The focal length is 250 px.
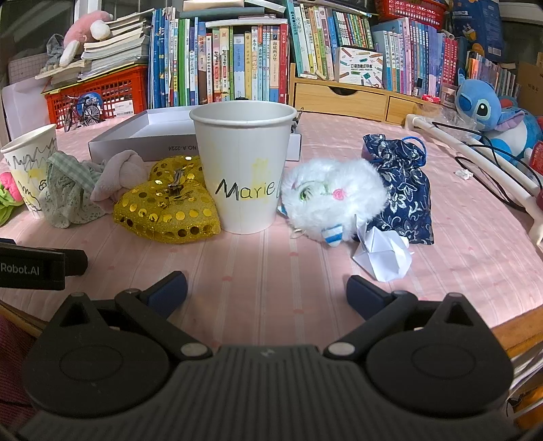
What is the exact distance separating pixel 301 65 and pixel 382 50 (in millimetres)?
226

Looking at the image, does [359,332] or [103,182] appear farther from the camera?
[103,182]

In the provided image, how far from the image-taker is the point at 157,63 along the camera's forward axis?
1.681 feet

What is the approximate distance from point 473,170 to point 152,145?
1.706 ft

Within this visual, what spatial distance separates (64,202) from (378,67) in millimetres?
680

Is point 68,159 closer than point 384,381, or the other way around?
point 384,381

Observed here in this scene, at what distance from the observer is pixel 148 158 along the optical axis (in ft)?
0.990

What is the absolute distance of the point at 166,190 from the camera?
0.592 ft

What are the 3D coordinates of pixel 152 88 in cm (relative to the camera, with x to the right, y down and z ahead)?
(-30.1, -33.0, 54.6)

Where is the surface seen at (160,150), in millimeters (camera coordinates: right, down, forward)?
(-139, -84, 296)

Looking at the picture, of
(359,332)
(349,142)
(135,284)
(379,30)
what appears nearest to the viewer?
(359,332)

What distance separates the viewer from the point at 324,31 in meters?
0.521

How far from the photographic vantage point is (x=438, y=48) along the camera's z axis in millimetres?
474

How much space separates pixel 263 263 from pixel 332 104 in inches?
20.54

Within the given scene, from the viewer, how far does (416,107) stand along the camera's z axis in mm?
546

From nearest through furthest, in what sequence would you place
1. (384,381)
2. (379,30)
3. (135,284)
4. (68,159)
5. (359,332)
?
1. (384,381)
2. (359,332)
3. (135,284)
4. (68,159)
5. (379,30)

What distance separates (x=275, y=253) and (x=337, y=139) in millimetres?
299

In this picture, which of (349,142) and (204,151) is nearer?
(204,151)

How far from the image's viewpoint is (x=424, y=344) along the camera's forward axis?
50mm

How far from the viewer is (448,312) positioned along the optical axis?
0.066 m

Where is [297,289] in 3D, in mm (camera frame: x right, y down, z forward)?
(18, 46, 152)

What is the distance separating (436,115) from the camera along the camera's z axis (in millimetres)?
442

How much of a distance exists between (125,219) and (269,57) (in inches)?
22.45
